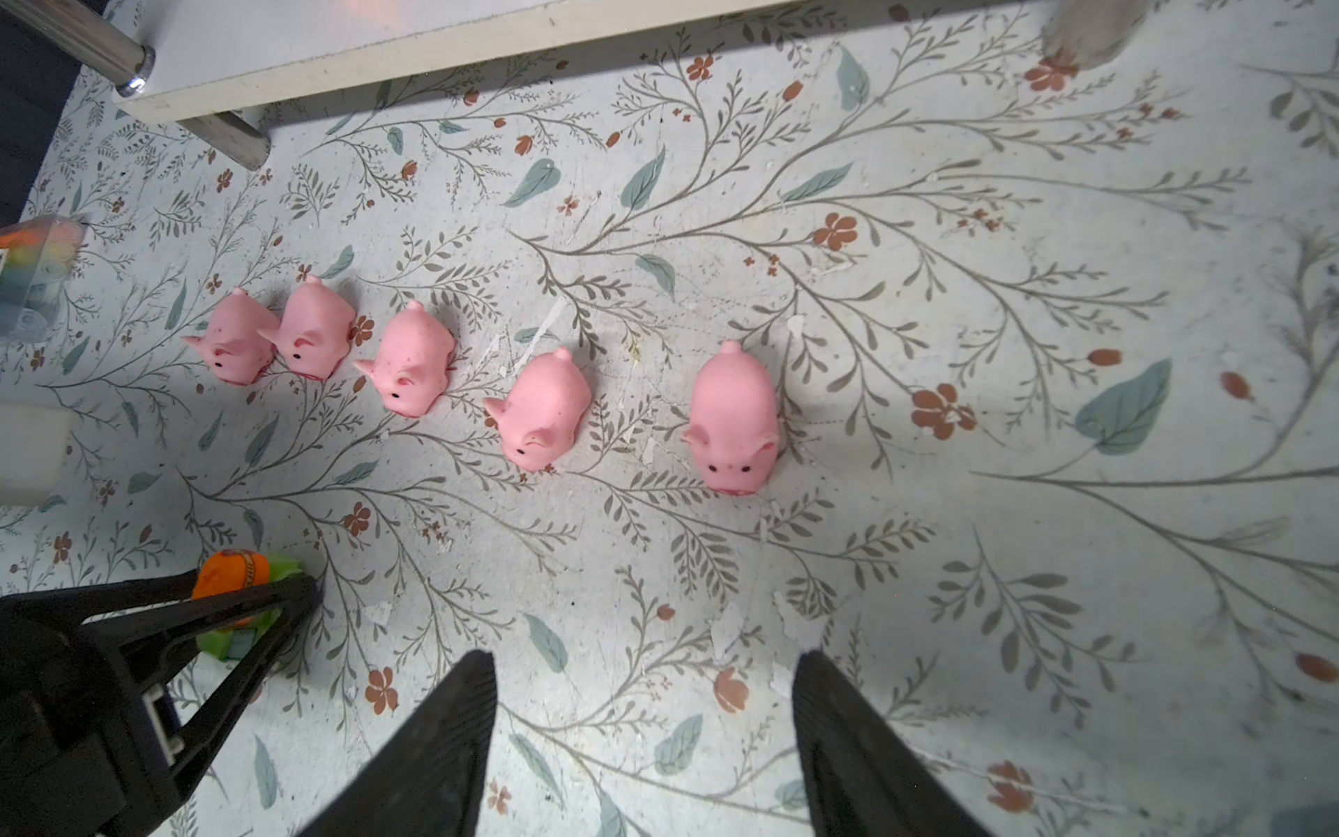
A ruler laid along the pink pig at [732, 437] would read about 5 centimeters.
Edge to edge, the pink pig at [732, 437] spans 3 centimeters.
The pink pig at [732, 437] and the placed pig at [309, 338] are 22 centimeters apart.
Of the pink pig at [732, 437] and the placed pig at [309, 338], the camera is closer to the pink pig.
